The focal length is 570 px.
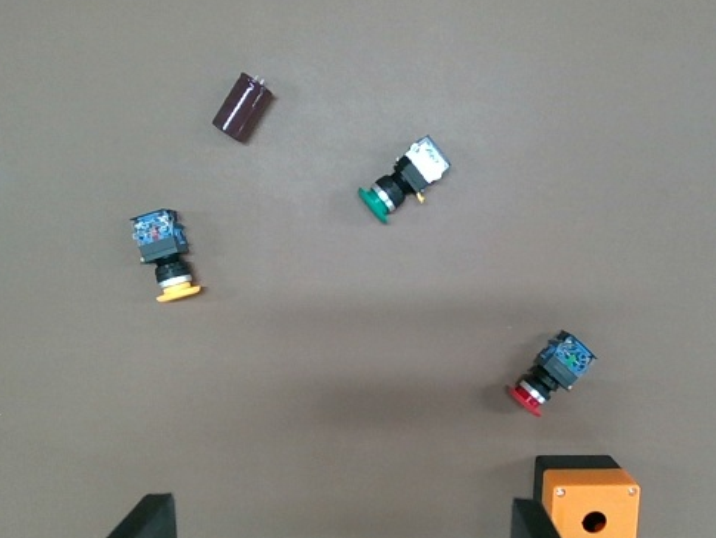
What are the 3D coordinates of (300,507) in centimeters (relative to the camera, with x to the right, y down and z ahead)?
(-5.7, 23.8, 56.0)

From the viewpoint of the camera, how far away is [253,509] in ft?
1.846

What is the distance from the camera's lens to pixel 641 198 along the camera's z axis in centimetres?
50.8

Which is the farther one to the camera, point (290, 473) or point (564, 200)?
point (290, 473)

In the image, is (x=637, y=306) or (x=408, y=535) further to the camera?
(x=408, y=535)

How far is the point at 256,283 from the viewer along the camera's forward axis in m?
0.536

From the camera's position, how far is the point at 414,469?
0.550 m

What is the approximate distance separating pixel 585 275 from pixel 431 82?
0.223 m

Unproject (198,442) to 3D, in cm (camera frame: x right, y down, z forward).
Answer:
(-15.6, 17.0, 55.7)

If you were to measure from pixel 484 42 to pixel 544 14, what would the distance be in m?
0.055

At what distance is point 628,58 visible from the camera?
49.5 cm

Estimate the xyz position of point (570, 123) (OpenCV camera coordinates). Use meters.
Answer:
(0.189, -0.129, 0.504)

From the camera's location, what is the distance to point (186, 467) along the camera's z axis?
22.08 inches

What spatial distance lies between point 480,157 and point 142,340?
0.357m

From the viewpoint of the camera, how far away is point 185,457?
56.0 cm

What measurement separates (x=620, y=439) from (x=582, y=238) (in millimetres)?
202

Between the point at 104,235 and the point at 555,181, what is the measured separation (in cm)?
41.5

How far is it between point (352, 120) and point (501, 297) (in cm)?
21.0

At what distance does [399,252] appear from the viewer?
1.723 ft

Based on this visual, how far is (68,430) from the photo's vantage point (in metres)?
0.562

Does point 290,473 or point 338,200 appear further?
point 290,473
